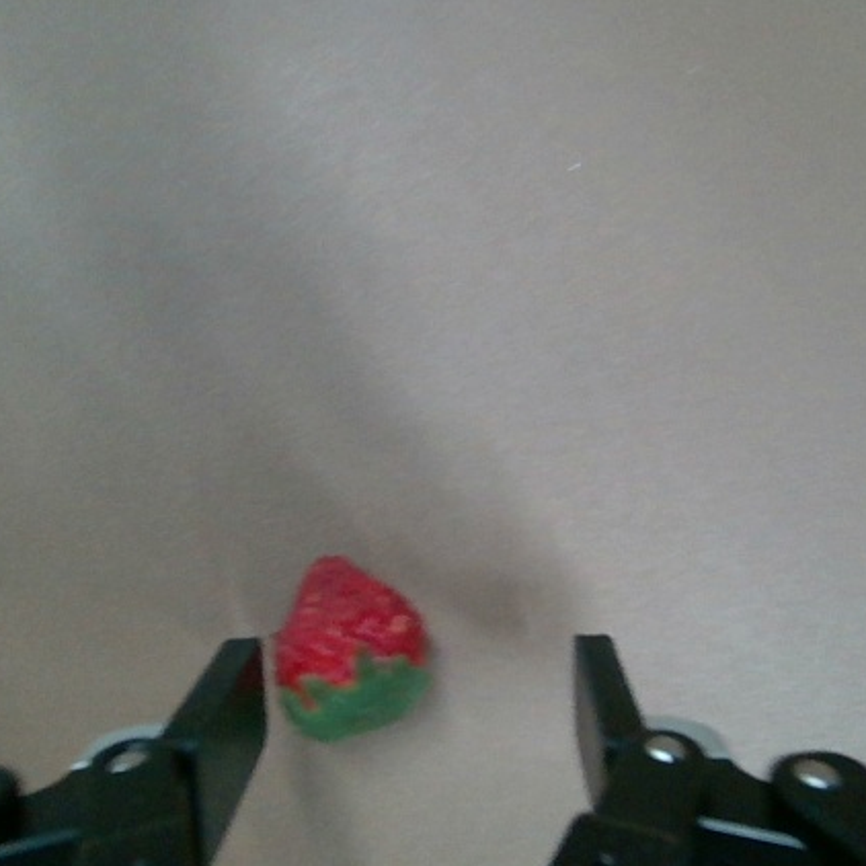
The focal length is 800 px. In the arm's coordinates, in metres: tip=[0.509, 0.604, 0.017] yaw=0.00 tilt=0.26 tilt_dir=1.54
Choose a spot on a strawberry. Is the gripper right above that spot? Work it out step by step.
Strawberry: pixel (349, 645)
Where the gripper would land: (418, 669)
Gap right in the picture ≈ -0.014 m
Gap up in the picture ≈ 0.006 m
Picture right, in the arm's axes = (cos(yaw), sin(yaw)) = (cos(0.00), sin(0.00)) = (1.000, 0.000)
Picture up, in the arm's axes = (-sin(yaw), cos(yaw)) = (0.000, 1.000)
Move = gap right * picture right + gap up * picture up = -0.014 * (1.000, 0.000) + 0.006 * (0.000, 1.000) = (-0.014, 0.006) m
Goal = tip + move = (0.509, 0.604) + (-0.014, 0.006) = (0.495, 0.610) m
Distance to move = sqrt((-0.014)^2 + 0.006^2) = 0.015 m
Lined up (within 0.02 m)? 0.015 < 0.02, so yes
